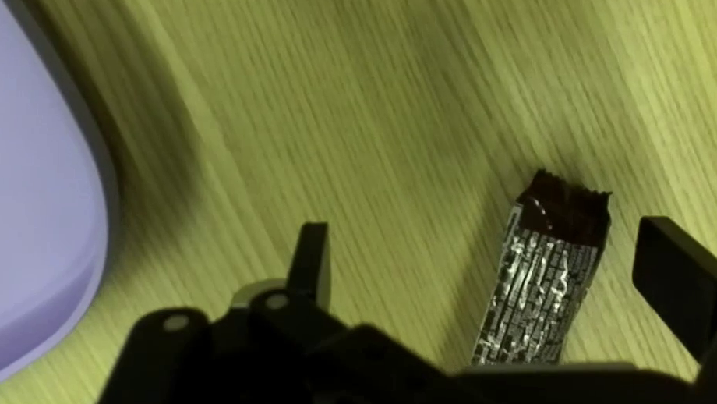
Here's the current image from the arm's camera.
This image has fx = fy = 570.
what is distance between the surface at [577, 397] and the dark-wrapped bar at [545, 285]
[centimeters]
Roughly 9.9 centimeters.

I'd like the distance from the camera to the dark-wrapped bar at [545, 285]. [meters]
I'd estimate 0.183 meters.

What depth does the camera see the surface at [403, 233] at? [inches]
8.3 inches, roughly.

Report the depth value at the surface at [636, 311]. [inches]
I'd estimate 8.2 inches.

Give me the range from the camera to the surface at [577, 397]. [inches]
3.5 inches or so.

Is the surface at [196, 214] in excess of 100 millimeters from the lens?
yes

